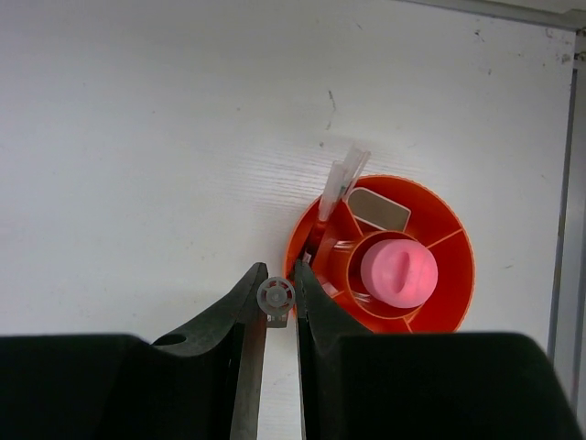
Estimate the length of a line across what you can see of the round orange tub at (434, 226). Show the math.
Physical span ≈ 12.2 cm
Opposite edges: (326, 229), (473, 288)
Apparent span = sqrt((473 - 326)^2 + (288 - 229)^2) = 158 px
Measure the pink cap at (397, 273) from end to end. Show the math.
Physical span ≈ 4.7 cm
Opposite edges: (361, 273), (437, 273)
Apparent span = 437 - 361 = 76 px
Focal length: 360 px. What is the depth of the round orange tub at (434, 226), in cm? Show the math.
Distance from the camera = focal length * physical span / apparent span = 360 * 12.2 / 158 = 27.8 cm
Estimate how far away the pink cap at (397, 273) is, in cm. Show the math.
Distance from the camera = focal length * physical span / apparent span = 360 * 4.7 / 76 = 22.3 cm
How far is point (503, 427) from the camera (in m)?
0.029
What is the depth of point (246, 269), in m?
0.363
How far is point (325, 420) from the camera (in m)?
0.049
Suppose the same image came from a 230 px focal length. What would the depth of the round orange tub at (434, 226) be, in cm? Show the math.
Distance from the camera = focal length * physical span / apparent span = 230 * 12.2 / 158 = 17.8 cm
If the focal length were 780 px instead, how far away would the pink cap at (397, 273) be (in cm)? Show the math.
Distance from the camera = focal length * physical span / apparent span = 780 * 4.7 / 76 = 48.2 cm
